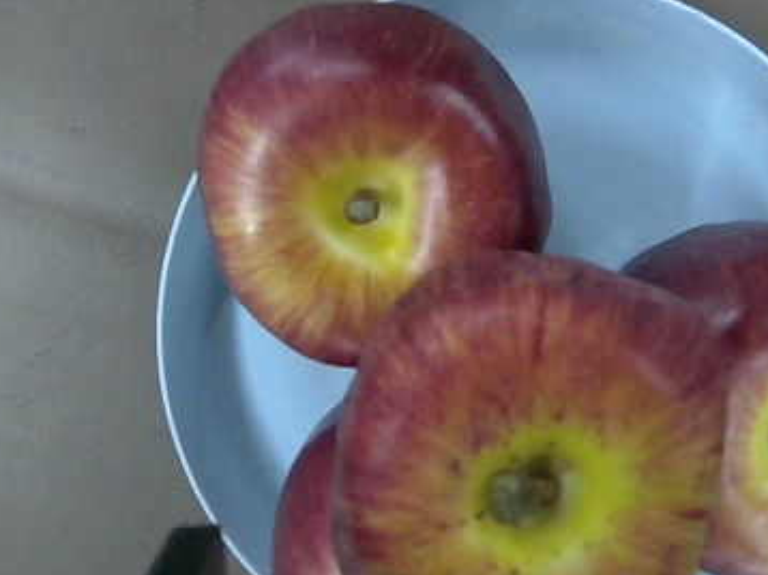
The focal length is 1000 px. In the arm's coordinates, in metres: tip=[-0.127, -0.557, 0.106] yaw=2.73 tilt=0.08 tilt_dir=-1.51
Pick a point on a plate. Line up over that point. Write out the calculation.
Plate: pixel (672, 125)
Spot straight below the gripper: (524, 546)
Gap right in the image ≈ 0.041 m
Gap up in the image ≈ 0.069 m
Image right, in the arm's axes = (cos(yaw), sin(yaw)) = (cos(2.73), sin(2.73)) = (-0.916, 0.400)
Image up, in the arm's axes = (-sin(yaw), cos(yaw)) = (-0.400, -0.916)
Move = gap right × image right + gap up × image up = 0.041 × (-0.916, 0.400) + 0.069 × (-0.400, -0.916) = (-0.065, -0.047) m
New position = tip + move = (-0.127, -0.557) + (-0.065, -0.047) = (-0.192, -0.604) m
Distance to move = √((-0.065)² + (-0.047)²) = 0.080 m
Already lined up (within 0.02 m)? 0.080 ≥ 0.02, so no
